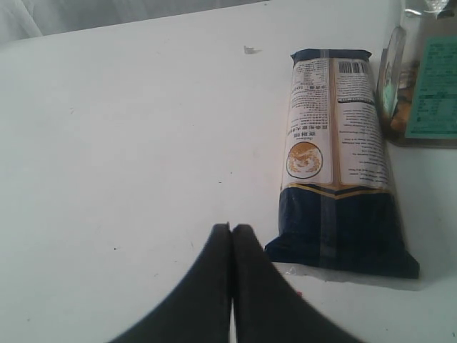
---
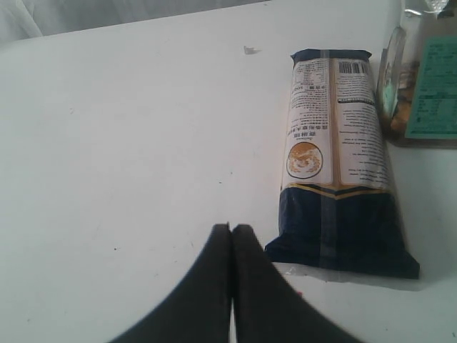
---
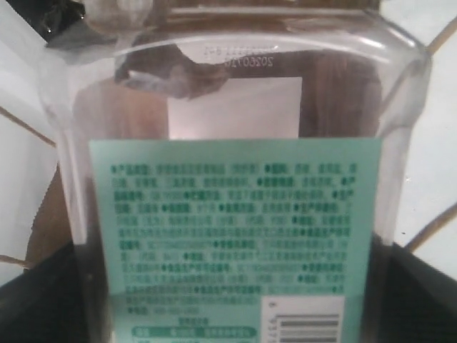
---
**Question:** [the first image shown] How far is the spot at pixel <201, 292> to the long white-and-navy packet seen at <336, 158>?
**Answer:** 22.7 centimeters

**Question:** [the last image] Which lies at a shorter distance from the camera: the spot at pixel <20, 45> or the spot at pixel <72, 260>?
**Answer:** the spot at pixel <72, 260>

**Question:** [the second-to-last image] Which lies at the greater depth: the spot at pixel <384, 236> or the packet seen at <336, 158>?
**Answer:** the packet seen at <336, 158>

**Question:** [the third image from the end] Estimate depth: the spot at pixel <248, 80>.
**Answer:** 45.1 centimeters

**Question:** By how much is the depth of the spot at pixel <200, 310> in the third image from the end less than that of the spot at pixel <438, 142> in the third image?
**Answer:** 34.9 centimeters

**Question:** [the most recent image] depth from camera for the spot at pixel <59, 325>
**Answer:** 8.3 centimeters

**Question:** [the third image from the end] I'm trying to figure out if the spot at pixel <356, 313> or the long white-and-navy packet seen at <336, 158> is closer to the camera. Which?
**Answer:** the spot at pixel <356, 313>

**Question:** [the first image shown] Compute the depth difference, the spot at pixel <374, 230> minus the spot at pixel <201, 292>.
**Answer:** 15.9 centimeters

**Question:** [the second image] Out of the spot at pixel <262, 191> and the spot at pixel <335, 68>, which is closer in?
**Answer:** the spot at pixel <262, 191>

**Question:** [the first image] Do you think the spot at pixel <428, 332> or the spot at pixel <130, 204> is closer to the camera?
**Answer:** the spot at pixel <428, 332>

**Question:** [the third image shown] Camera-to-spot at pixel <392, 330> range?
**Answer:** 9.1 centimeters

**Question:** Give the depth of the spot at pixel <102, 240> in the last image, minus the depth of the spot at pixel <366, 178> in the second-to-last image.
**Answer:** -18.7 centimeters

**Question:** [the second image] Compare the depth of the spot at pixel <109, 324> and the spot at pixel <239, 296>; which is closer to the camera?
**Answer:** the spot at pixel <239, 296>

